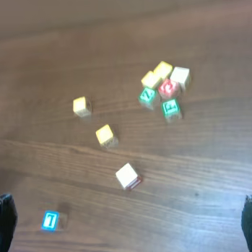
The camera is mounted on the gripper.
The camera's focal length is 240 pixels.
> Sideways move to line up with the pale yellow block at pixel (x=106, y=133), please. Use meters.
Left by 0.044 m
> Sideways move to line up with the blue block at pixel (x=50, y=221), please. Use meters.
Left by 0.141 m
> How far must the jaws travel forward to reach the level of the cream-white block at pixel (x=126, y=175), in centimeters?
25.6 cm
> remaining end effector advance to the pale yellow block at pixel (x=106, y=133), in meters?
0.334 m
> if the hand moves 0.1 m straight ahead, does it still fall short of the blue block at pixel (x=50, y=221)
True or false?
True
